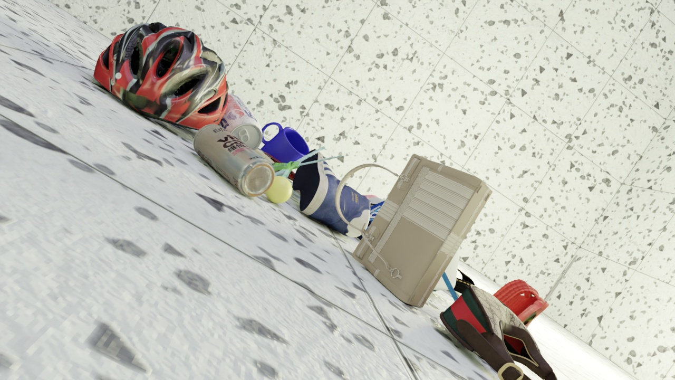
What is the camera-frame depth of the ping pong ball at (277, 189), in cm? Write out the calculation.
Opposite edges: (287, 178), (272, 202)
Actual size across the line of sight ≈ 4.1 cm
Size in pixels = √((287 − 272)² + (202 − 178)²) = 28 px
Focal length ≈ 480 px
Distance = focal length × actual size ÷ size in pixels = 480 × 4.1 ÷ 28 = 70.3 cm
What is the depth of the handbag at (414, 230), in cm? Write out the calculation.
Opposite edges: (459, 170), (385, 287)
Actual size across the line of sight ≈ 19.0 cm
Size in pixels = √((459 − 385)² + (287 − 170)²) = 138 px
Distance = focal length × actual size ÷ size in pixels = 480 × 19.0 ÷ 138 = 66.1 cm
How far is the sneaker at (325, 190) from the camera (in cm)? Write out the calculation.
Opposite edges: (297, 169), (365, 228)
Actual size across the line of sight ≈ 16.3 cm
Size in pixels = √((365 − 297)² + (228 − 169)²) = 90 px
Distance = focal length × actual size ÷ size in pixels = 480 × 16.3 ÷ 90 = 86.9 cm
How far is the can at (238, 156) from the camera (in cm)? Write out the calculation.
Opposite edges: (194, 135), (271, 185)
Actual size across the line of sight ≈ 12.4 cm
Size in pixels = √((271 − 194)² + (185 − 135)²) = 92 px
Distance = focal length × actual size ÷ size in pixels = 480 × 12.4 ÷ 92 = 64.7 cm
